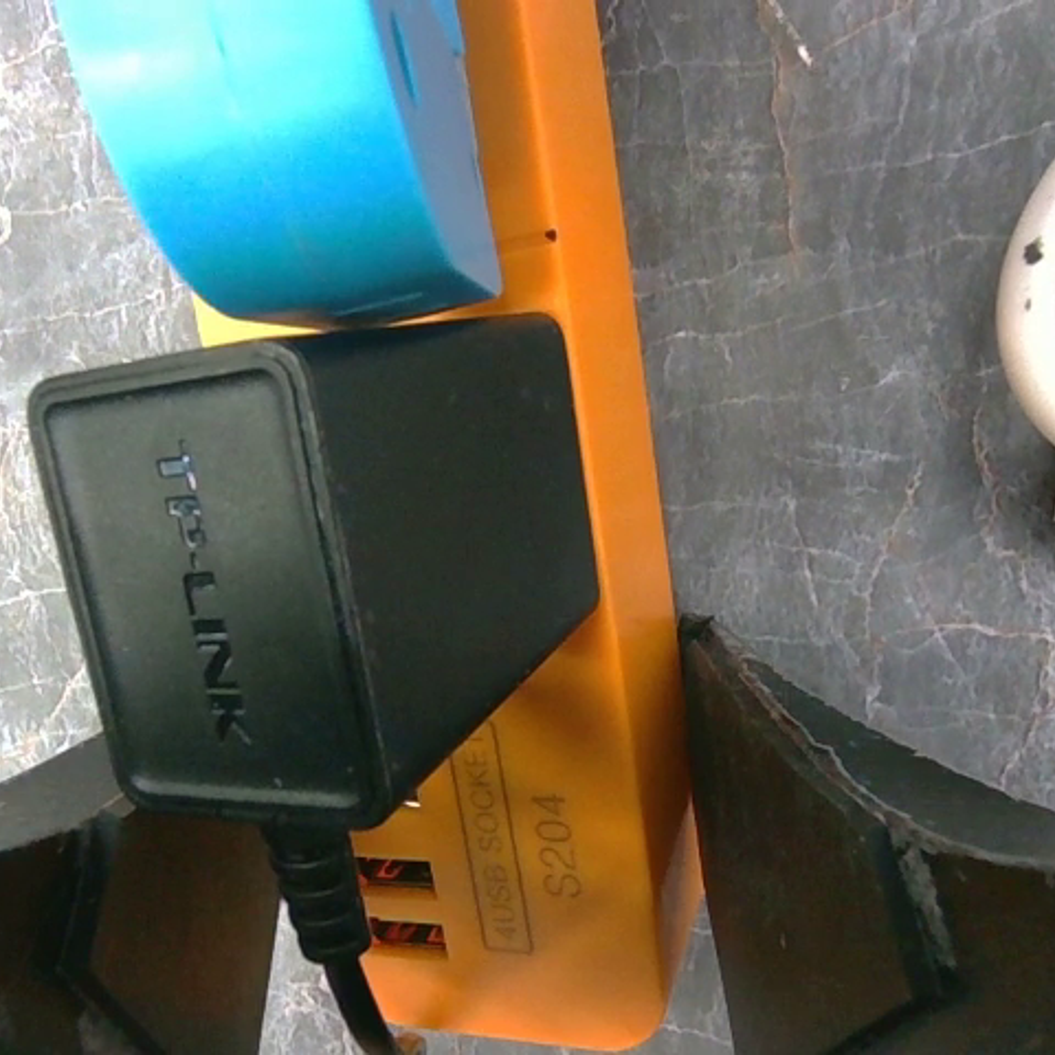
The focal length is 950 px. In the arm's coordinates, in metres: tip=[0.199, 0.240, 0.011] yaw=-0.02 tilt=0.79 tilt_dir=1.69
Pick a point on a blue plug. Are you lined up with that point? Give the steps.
Blue plug: pixel (282, 143)
Spot straight below the gripper: (495, 637)
Offset right in the picture ≈ 0.002 m
Offset up in the picture ≈ 0.049 m
Picture right, in the arm's axes = (cos(yaw), sin(yaw)) = (cos(-0.02), sin(-0.02)) = (1.000, -0.020)
Picture up, in the arm's axes = (-sin(yaw), cos(yaw)) = (0.020, 1.000)
Move = offset right * picture right + offset up * picture up = 0.002 * (1.000, -0.020) + 0.049 * (0.020, 1.000) = (0.003, 0.049) m
Goal = tip + move = (0.199, 0.240) + (0.003, 0.049) = (0.202, 0.289) m
Length of the move = sqrt(0.003^2 + 0.049^2) = 0.049 m
Lined up (within 0.02 m)? 0.049 >= 0.02, so no
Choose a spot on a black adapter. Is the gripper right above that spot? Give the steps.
Black adapter: pixel (304, 550)
Spot straight below the gripper: (495, 637)
Offset right in the picture ≈ 0.000 m
Offset up in the picture ≈ 0.025 m
Picture right, in the arm's axes = (cos(yaw), sin(yaw)) = (cos(-0.02), sin(-0.02)) = (1.000, -0.020)
Picture up, in the arm's axes = (-sin(yaw), cos(yaw)) = (0.020, 1.000)
Move = offset right * picture right + offset up * picture up = 0.000 * (1.000, -0.020) + 0.025 * (0.020, 1.000) = (0.001, 0.025) m
Goal = tip + move = (0.199, 0.240) + (0.001, 0.025) = (0.200, 0.265) m
Length of the move = sqrt(0.001^2 + 0.025^2) = 0.025 m
Lined up (within 0.02 m)? 0.025 >= 0.02, so no
